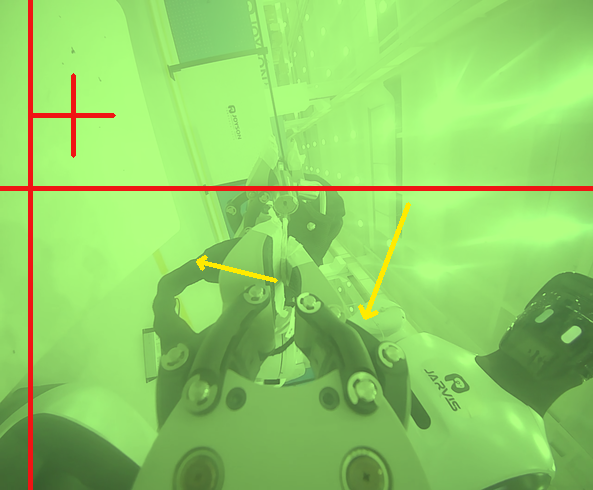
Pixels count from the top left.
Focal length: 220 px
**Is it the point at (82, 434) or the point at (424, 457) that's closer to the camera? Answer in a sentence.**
Pretty sure it's the point at (424, 457).

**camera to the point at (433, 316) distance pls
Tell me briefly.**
Around 4.55 metres.

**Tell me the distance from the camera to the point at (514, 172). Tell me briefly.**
Maybe 2.74 metres.

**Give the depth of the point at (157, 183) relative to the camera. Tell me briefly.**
Maybe 0.59 metres.

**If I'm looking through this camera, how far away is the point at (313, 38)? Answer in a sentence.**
The camera is 5.56 metres from the point at (313, 38).

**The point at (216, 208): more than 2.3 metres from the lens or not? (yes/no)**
yes

